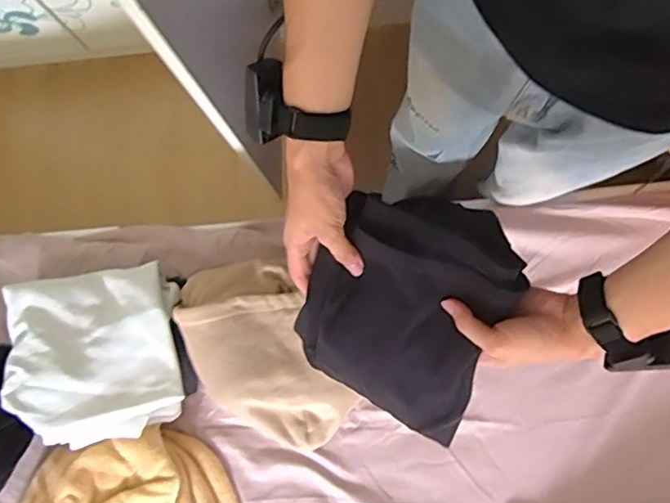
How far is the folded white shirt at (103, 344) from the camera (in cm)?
84.7
